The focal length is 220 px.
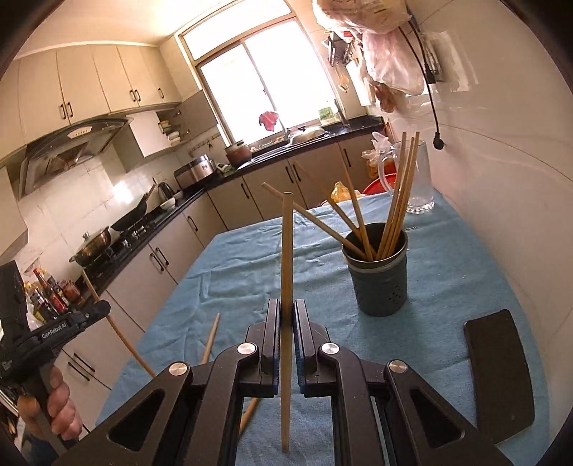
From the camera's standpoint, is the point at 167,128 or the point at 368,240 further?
the point at 167,128

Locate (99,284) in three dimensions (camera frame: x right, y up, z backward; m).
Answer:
(-0.874, -0.174, -0.766)

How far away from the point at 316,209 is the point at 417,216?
280mm

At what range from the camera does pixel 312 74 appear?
147.4cm

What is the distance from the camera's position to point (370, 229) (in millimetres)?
271

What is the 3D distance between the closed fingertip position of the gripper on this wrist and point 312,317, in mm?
197

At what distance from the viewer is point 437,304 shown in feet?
0.758

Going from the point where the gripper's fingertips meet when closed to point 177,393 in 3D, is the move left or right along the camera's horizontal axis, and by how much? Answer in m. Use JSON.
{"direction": "left", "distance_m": 0.033}

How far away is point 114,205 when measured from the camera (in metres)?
1.349

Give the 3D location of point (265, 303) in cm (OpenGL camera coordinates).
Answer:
(-2.9, -9.6, -37.1)

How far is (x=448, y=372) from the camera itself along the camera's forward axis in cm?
15.5

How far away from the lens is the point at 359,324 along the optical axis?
0.876 feet

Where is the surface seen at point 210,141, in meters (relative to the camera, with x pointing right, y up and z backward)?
(-0.727, 1.064, -1.943)

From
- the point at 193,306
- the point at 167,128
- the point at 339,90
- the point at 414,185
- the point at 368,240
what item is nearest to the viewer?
the point at 368,240

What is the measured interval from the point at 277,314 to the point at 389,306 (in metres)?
0.203

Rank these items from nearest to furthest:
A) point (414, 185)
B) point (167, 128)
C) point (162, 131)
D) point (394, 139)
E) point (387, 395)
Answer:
point (387, 395) → point (414, 185) → point (394, 139) → point (162, 131) → point (167, 128)

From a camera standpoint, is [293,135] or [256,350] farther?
[293,135]

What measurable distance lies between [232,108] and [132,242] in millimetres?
1569

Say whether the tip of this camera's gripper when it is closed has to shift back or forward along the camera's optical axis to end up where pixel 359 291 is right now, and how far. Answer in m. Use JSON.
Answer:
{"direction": "forward", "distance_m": 0.131}

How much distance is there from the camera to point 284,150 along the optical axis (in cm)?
148.3

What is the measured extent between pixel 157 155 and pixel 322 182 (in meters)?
1.519

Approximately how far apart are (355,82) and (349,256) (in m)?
1.640

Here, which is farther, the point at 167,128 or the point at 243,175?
the point at 167,128

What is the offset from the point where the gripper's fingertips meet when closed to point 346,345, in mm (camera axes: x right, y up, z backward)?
(80, -86, -119)

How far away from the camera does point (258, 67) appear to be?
1521 mm

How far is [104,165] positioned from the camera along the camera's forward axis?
4.094 feet

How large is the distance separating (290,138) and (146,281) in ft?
4.621
